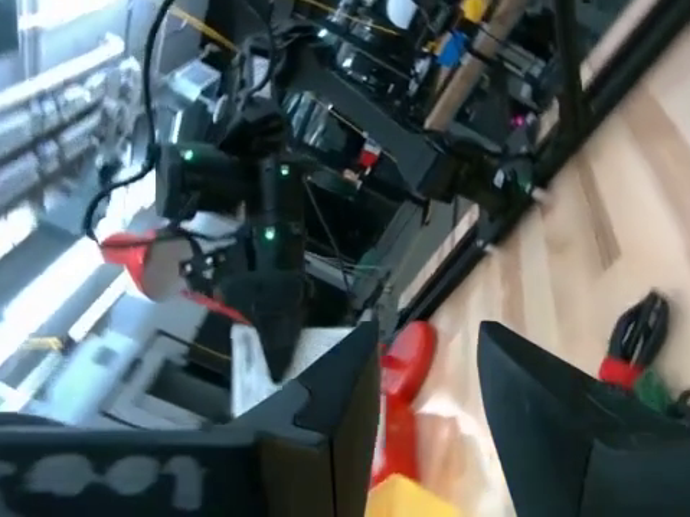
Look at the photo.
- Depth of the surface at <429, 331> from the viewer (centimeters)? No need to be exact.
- Its depth is about 72 cm.
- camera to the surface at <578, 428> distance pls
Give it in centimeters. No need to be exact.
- Depth: 6 cm.
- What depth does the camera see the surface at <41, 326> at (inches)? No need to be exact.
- I'd estimate 139 in.
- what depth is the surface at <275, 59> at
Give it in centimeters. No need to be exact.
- About 58 cm from the camera.
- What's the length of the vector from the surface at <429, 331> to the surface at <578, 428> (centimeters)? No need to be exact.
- 68 cm
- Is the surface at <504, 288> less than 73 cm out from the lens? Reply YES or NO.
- YES
